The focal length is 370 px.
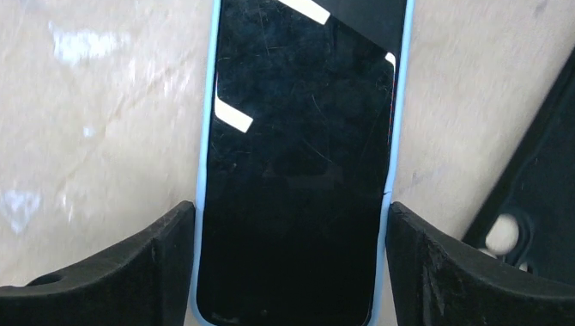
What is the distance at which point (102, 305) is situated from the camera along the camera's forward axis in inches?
2.82

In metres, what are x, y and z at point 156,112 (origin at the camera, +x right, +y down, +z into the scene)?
(-0.053, -0.020, 0.151)

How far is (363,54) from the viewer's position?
0.143m

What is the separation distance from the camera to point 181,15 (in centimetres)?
15.0

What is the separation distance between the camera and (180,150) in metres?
0.153

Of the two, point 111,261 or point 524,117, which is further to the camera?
point 524,117

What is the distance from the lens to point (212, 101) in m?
0.146

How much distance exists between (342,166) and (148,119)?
0.080 m

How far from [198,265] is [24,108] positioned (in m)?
0.093

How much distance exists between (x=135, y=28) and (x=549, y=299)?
0.156m

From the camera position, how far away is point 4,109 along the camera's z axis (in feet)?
0.488

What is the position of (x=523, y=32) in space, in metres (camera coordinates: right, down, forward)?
(0.100, -0.056, 0.156)

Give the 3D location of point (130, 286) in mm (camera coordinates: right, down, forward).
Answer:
(-35, 28, 84)

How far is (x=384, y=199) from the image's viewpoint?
144mm

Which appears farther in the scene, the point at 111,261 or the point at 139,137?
the point at 139,137

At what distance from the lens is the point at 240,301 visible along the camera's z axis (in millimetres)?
146

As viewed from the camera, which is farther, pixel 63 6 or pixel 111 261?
pixel 63 6

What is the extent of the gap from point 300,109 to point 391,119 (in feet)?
0.116

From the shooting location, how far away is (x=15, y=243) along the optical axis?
15.1cm

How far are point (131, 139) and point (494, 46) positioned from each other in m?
0.156

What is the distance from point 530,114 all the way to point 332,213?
9.8 centimetres
